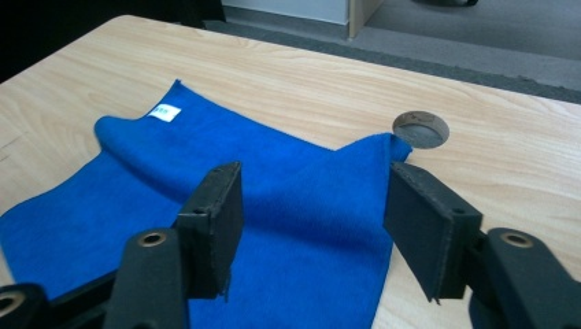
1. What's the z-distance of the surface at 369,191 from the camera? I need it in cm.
The camera is 20.8 centimetres from the surface at 369,191.
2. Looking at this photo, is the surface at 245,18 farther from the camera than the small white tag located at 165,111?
Yes.
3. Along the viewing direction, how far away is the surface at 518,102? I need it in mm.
That's 281 millimetres.
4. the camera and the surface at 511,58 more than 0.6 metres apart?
Yes.
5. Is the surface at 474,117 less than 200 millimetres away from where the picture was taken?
No.
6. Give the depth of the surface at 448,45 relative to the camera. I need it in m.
It's about 1.317 metres away.
